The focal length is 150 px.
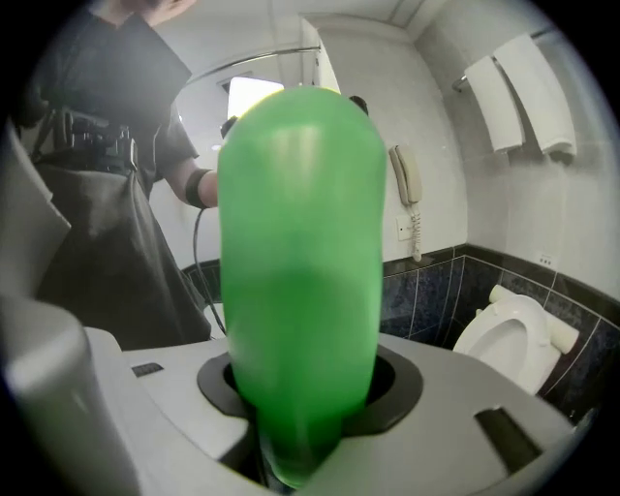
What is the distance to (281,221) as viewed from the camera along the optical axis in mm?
44

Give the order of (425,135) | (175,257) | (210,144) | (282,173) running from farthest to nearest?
1. (175,257)
2. (210,144)
3. (425,135)
4. (282,173)

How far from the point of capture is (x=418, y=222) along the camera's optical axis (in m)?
0.46

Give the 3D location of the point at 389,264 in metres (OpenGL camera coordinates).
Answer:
(0.319, -0.058, -0.550)

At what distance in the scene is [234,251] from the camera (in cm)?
5.0

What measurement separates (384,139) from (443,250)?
21.57 inches

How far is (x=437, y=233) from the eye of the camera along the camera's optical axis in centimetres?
52.3

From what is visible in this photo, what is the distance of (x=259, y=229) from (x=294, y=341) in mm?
40

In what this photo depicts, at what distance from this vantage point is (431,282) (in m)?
0.58

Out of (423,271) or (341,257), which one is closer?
(341,257)

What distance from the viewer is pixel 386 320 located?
61.8cm

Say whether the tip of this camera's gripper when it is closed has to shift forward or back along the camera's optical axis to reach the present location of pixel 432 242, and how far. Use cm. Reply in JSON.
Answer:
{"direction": "forward", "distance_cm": 42.5}

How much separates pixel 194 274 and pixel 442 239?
1978mm

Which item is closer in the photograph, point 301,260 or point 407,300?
point 301,260

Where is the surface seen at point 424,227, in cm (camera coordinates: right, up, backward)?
(47.3, 9.8, -51.6)

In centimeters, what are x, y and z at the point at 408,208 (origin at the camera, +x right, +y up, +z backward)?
(37.3, 16.1, -49.1)

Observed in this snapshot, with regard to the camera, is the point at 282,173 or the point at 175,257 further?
the point at 175,257

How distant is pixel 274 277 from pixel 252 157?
41 mm

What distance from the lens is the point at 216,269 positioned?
134.7 cm

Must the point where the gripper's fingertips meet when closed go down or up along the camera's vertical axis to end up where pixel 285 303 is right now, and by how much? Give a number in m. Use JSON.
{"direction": "up", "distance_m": 0.036}

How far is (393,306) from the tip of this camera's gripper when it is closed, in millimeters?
661

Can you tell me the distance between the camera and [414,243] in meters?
0.51

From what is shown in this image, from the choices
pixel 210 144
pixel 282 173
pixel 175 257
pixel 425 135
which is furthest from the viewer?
pixel 175 257

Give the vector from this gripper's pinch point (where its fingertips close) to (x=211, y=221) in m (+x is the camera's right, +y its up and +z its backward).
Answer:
(-0.948, 0.333, -1.121)

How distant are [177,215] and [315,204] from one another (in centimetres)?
184.1

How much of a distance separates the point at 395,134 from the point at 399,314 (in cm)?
78.9

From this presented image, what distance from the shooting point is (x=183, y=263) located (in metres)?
1.28
